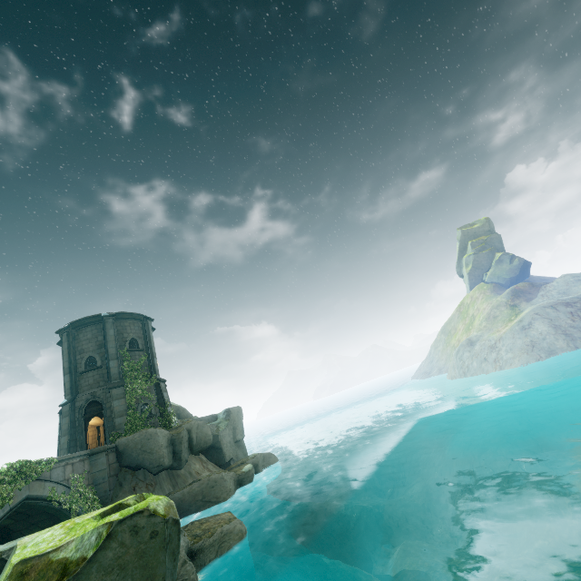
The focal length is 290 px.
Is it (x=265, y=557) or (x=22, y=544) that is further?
(x=265, y=557)

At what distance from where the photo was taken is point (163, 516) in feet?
20.1

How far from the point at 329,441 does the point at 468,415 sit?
36.2 m

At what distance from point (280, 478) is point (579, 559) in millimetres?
45101

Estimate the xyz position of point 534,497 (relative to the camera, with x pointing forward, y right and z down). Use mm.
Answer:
(17594, 14762, 12508)

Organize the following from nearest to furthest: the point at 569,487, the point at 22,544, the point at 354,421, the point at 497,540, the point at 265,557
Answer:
the point at 22,544 → the point at 265,557 → the point at 569,487 → the point at 497,540 → the point at 354,421

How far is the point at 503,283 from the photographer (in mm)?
50969

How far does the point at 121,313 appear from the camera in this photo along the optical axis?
2366 cm

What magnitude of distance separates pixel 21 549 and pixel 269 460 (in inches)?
762

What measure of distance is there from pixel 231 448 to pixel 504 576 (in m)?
18.7

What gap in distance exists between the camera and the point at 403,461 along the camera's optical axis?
1241 inches

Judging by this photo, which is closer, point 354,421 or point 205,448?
point 205,448

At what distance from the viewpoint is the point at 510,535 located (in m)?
17.9

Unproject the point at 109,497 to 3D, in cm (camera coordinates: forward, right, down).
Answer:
(1570, -979, 1121)

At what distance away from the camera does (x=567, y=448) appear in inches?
758

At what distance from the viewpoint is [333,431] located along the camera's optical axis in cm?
6131

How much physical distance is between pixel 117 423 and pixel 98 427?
6.75 m

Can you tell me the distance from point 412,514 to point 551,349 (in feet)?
62.2

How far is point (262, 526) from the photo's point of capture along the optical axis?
18078 millimetres

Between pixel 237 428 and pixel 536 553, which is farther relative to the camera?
pixel 237 428

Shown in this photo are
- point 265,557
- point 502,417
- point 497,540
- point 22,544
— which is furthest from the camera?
point 502,417

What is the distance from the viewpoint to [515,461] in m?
19.7

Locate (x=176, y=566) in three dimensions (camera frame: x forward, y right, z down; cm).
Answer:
(629, -246, 596)
